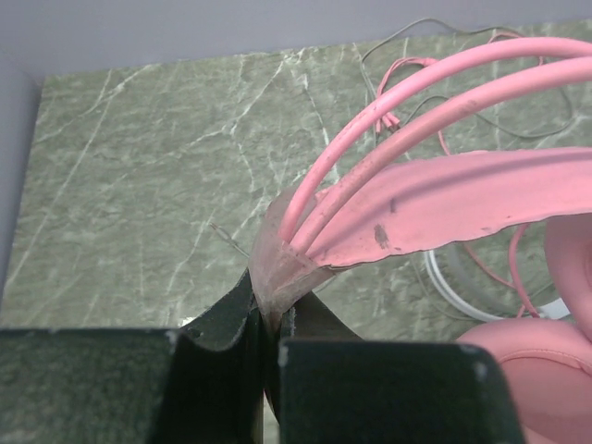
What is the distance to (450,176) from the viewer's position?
0.103 m

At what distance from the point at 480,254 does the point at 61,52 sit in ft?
2.338

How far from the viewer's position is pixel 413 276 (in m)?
0.472

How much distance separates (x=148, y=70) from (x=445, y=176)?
640mm

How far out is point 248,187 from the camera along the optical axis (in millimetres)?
528

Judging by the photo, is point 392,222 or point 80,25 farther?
point 80,25

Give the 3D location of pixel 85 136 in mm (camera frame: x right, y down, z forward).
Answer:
(-333, -140, 572)

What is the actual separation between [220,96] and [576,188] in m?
0.568

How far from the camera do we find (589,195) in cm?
9.1

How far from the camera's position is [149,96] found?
594 millimetres

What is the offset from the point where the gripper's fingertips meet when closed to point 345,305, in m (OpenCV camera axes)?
(0.071, 0.086, 0.314)

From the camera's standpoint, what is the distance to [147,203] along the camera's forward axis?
0.526 meters

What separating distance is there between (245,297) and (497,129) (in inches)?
22.50

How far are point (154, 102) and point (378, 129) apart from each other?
1.193ft

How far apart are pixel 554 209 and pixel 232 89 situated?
57.3 cm

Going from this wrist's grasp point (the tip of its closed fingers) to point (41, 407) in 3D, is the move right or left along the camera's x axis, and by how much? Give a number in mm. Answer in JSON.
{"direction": "left", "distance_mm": 16}

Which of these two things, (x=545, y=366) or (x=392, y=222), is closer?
(x=392, y=222)

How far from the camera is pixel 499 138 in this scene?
540 millimetres

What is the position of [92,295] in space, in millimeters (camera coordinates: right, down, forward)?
(-271, 95, 482)

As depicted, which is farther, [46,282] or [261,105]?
[261,105]

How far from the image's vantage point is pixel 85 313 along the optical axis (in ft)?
1.554

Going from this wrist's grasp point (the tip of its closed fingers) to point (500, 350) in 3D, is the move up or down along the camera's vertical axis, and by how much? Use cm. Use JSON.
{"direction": "down", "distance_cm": 5.1}

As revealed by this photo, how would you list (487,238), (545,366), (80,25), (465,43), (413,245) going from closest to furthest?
1. (413,245)
2. (545,366)
3. (487,238)
4. (80,25)
5. (465,43)

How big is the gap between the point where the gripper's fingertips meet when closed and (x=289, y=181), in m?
0.387

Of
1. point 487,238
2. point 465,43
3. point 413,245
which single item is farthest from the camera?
point 465,43

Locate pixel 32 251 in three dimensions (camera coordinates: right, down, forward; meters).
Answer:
(-0.371, 0.038, 0.507)

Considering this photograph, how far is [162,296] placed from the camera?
47.7cm
